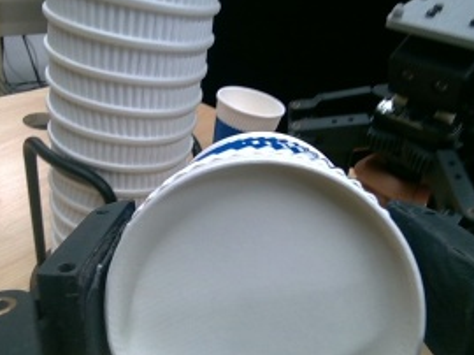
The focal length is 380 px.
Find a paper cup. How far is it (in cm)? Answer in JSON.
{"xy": [267, 313], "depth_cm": 8.0}
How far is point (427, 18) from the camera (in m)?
0.188
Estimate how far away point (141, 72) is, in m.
0.163
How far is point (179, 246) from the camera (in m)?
0.080
